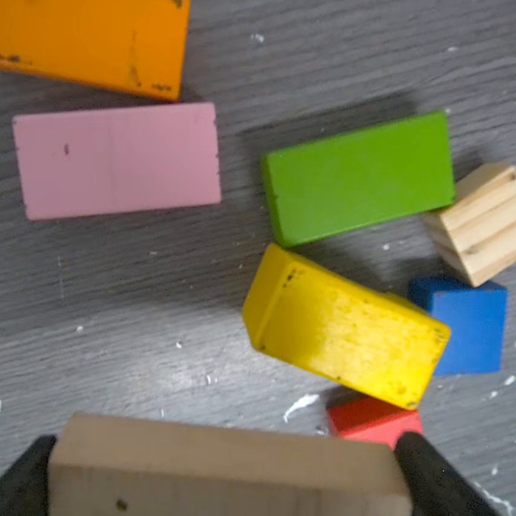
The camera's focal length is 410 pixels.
Question: Depth estimate for the tan bar, please. Tell me briefly.
Answer: 77 mm or so.

Question: what depth is the loose coloured blocks at
Answer in a sentence.
Answer: The depth is 129 mm.

Question: how long is one of the loose coloured blocks actually, not in the image
Tell me briefly.
Answer: Probably 61 mm.

